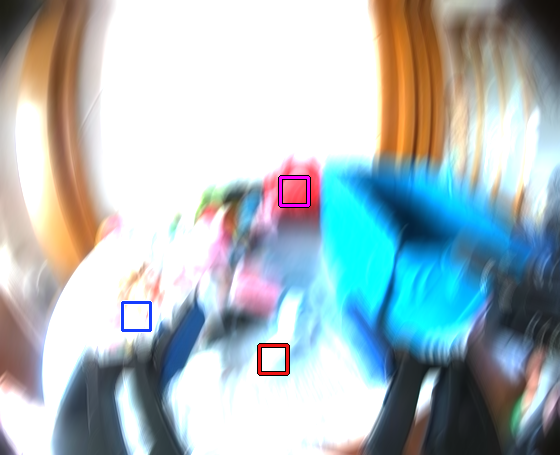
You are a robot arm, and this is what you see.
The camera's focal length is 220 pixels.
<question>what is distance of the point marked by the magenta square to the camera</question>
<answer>842 mm</answer>
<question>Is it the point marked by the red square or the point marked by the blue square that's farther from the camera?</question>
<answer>the point marked by the blue square</answer>
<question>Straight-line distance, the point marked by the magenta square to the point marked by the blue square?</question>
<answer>702 mm</answer>
